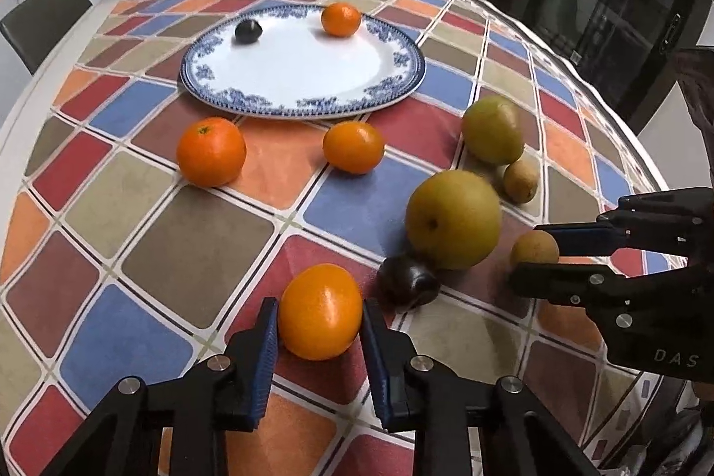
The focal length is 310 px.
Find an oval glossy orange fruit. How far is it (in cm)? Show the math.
Position in the image: (321, 300)
Opposite edges: (278, 312), (361, 312)
Apparent size = 361 - 278 = 83 px
Actual size ≈ 3.0 cm
Depth = focal length * actual size / apparent size = 310 * 3.0 / 83 = 11.2 cm
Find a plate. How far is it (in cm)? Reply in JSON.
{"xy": [297, 73], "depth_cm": 22.7}
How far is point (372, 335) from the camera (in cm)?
9.7
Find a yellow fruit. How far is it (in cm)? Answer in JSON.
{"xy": [453, 216], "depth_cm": 12.1}
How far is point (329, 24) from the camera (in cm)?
25.0
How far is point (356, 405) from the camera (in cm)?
11.9
